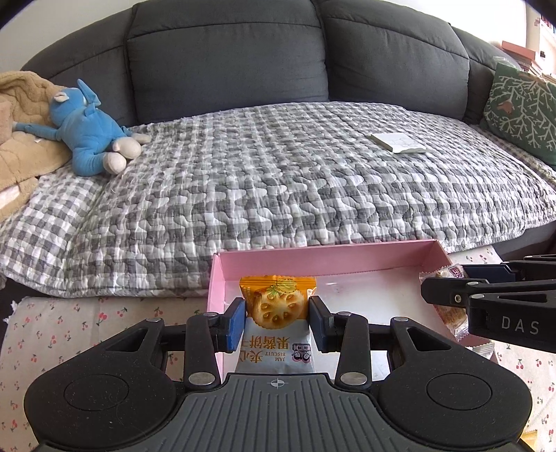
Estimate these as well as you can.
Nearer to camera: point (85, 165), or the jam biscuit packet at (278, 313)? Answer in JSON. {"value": "jam biscuit packet at (278, 313)"}
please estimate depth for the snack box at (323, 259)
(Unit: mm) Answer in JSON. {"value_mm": 266}
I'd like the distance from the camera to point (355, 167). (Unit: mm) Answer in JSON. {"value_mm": 333}
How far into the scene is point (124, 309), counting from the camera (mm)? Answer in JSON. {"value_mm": 260}
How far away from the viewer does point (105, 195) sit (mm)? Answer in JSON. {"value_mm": 359}
